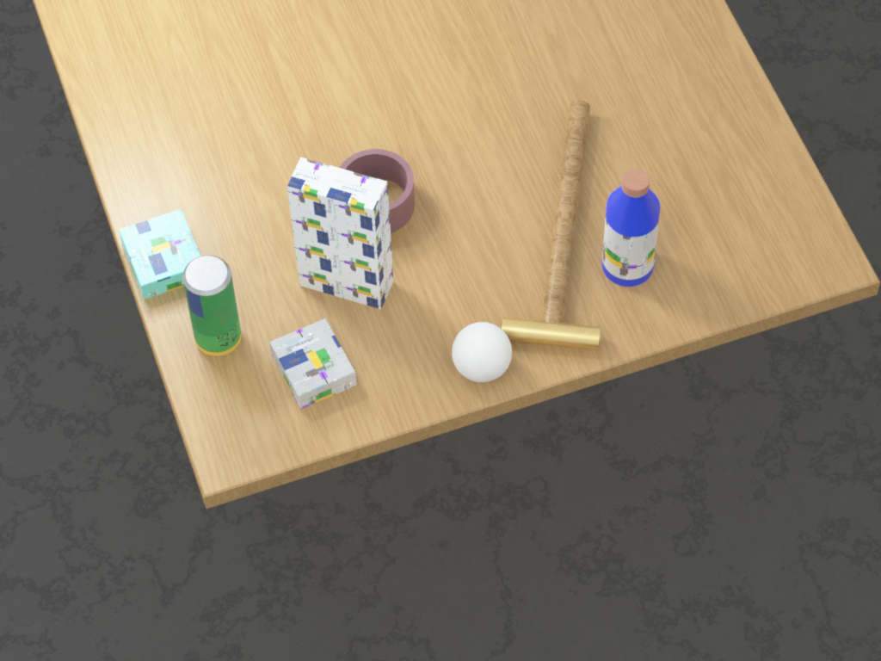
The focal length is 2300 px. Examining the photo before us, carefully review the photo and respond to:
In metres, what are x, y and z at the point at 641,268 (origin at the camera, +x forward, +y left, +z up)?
(2.614, -0.228, 0.070)

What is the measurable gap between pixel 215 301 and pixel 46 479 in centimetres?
102.7

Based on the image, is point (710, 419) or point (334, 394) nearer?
point (334, 394)

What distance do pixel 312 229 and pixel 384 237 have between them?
0.260ft

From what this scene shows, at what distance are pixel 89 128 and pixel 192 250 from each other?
0.244m

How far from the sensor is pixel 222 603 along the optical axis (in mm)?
3322

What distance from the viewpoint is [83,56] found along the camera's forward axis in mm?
2834

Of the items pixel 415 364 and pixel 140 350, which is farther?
pixel 140 350

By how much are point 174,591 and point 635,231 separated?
43.45 inches

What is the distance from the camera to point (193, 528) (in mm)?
3388

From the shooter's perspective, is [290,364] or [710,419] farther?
[710,419]

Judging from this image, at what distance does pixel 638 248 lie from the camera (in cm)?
257.5

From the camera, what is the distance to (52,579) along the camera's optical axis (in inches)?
131.78

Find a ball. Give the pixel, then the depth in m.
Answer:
[482,352], 2.524 m

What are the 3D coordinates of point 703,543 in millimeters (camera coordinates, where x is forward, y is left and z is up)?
(3361, -384, -311)

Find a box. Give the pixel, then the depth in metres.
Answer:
(159, 252), 2.641 metres

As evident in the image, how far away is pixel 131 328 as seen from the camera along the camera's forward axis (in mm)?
3575

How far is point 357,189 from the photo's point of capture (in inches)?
97.51

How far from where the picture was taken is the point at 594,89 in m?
2.793
